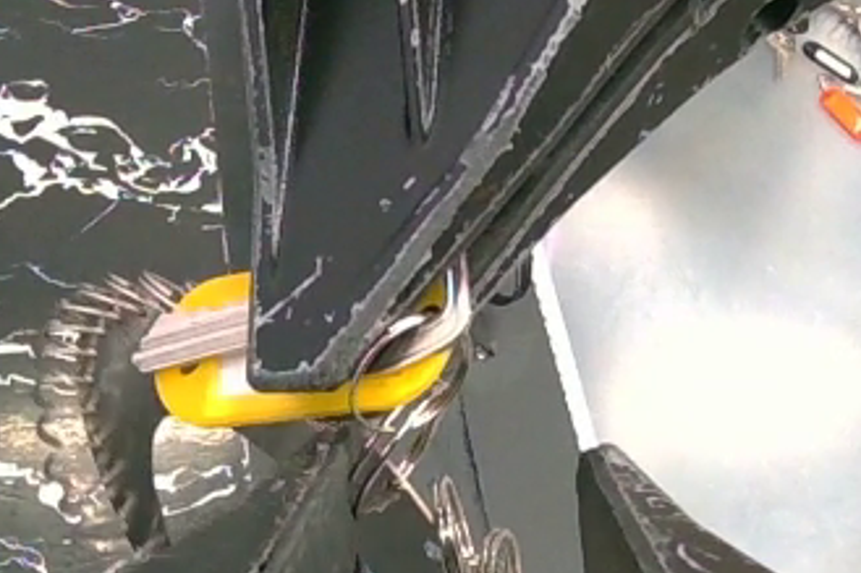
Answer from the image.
**Question:** What's the depth to the yellow key located at (208, 393), in centimetres? Round it.
**Answer:** 14

**Question:** Left or right of the gripper: the yellow key located at (208, 393)?
**Answer:** left

